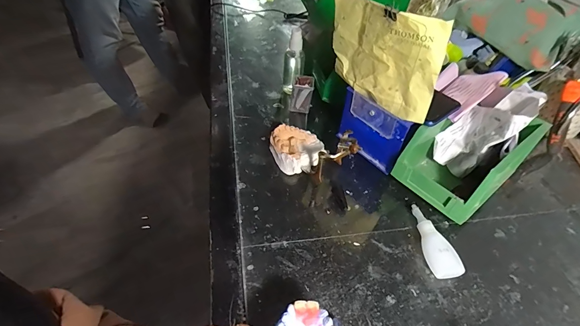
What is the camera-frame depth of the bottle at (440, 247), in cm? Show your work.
Edge pixels: (411, 205), (454, 278)
Real span parallel to the image plane ≈ 9.5 cm
Span in pixels = √((454 - 411)² + (278 - 205)²) = 85 px
Focal length ≈ 320 px
Depth = focal length · real span / span in pixels = 320 · 9.5 / 85 = 35.8 cm
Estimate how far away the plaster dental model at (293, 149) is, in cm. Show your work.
Edge pixels: (269, 149), (324, 149)
Real span parallel to the image plane ≈ 7.7 cm
Span in pixels = 324 - 269 = 55 px
Depth = focal length · real span / span in pixels = 320 · 7.7 / 55 = 44.8 cm
